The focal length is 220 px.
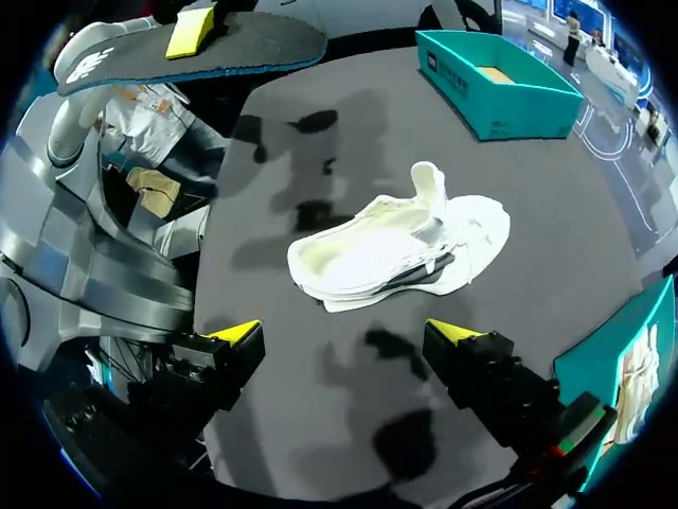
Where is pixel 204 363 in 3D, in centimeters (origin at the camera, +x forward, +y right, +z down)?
(5.9, -4.8, 4.1)

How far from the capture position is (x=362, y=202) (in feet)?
1.188

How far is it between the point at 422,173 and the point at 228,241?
38.1 cm

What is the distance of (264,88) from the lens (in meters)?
0.702

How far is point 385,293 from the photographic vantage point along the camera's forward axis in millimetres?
285

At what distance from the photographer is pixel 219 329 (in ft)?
1.101

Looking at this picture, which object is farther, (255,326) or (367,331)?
(367,331)

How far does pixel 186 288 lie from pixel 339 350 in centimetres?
66.2

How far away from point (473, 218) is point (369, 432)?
0.305 metres

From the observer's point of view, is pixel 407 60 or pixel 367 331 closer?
pixel 367 331

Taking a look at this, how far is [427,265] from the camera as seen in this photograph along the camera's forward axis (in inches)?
8.91

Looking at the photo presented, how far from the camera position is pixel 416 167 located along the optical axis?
169mm

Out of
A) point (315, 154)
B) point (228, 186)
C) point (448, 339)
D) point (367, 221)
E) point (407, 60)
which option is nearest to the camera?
point (448, 339)

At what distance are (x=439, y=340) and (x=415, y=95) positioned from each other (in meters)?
0.565

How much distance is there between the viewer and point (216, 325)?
340mm

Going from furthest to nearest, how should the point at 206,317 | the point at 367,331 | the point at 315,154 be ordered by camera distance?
the point at 315,154 > the point at 206,317 > the point at 367,331

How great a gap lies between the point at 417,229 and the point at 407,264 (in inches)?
2.13

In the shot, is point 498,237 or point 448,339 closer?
point 448,339

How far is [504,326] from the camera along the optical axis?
232mm

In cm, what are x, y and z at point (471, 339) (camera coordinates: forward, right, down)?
(7.5, 5.2, 3.9)

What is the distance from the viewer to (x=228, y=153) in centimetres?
54.9

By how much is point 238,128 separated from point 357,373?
2.388ft

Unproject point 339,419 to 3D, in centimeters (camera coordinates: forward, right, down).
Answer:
(23.8, -0.6, 23.9)
